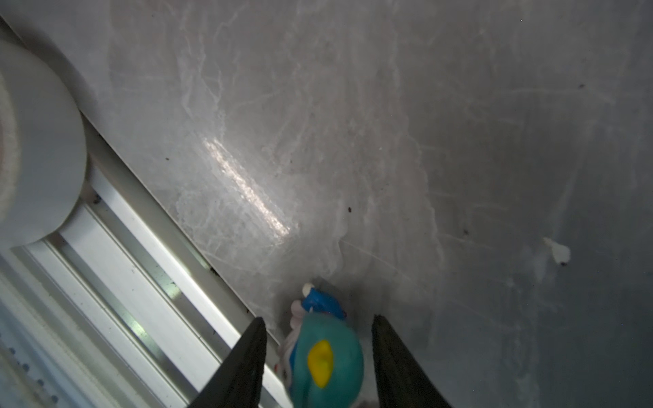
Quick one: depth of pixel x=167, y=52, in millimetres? approx. 100 millimetres
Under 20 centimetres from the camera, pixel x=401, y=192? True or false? true
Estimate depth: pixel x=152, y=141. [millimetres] approx. 105 millimetres
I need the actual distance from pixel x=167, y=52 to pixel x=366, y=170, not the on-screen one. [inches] approx. 3.9 inches
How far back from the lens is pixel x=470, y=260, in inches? approx. 3.9 inches
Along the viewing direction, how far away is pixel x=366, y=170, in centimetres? approx. 9.9 centimetres
